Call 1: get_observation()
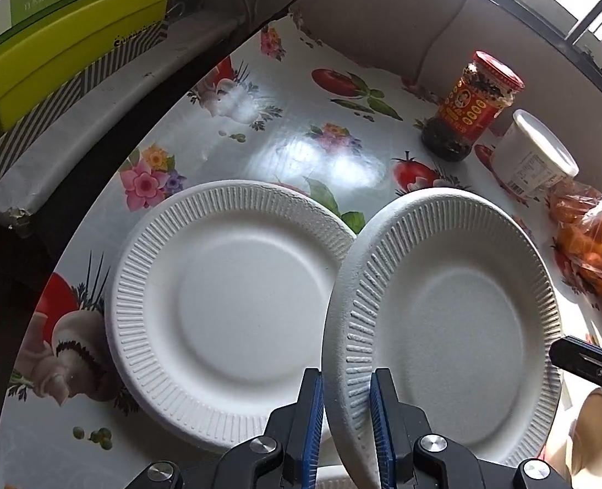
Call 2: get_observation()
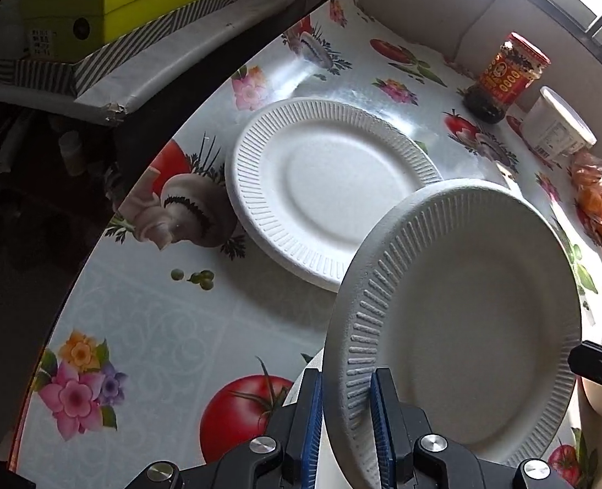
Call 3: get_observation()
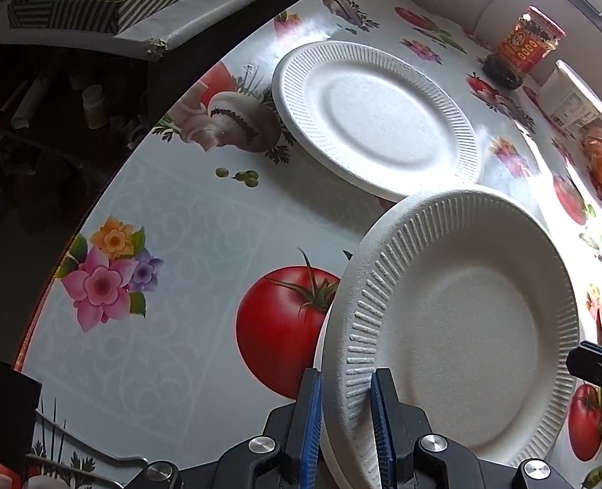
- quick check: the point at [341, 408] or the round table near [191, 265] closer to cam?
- The point at [341, 408]
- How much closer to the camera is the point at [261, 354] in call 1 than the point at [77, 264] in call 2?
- 56.6 cm
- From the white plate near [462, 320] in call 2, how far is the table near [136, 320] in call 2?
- 16.9 cm
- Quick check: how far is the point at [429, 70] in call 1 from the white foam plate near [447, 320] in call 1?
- 49.7 cm
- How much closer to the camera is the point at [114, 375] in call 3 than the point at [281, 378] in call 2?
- 4.1 cm
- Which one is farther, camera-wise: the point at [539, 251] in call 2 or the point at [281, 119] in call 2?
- The point at [281, 119] in call 2
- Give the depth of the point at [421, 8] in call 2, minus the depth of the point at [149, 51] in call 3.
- 23.0 cm
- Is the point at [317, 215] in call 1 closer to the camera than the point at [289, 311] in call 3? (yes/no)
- No
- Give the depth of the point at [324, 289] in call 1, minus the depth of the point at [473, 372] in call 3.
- 8.0 cm
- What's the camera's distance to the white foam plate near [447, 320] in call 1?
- 14.9 cm
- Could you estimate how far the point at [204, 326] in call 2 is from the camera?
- 17.4 cm
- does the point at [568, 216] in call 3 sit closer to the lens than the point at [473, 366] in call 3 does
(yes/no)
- No
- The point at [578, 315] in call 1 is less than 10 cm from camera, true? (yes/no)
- No
